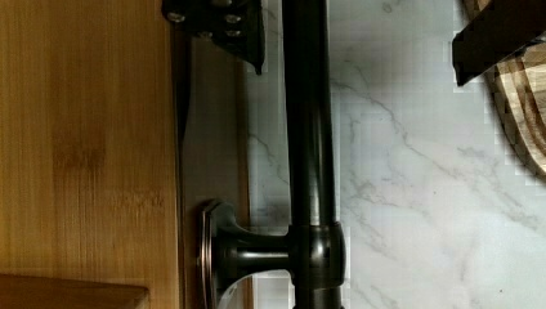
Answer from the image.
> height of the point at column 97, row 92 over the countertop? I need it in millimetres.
130 millimeters
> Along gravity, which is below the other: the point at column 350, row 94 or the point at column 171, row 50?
the point at column 350, row 94
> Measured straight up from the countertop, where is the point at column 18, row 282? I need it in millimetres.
137 millimeters
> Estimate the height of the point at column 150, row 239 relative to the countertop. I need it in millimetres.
130 millimeters
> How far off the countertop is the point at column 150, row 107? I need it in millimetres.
130 millimeters
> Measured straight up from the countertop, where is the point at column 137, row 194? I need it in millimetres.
130 millimeters
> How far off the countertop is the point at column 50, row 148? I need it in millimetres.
130 millimeters
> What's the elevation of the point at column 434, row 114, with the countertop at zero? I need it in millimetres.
0 millimeters
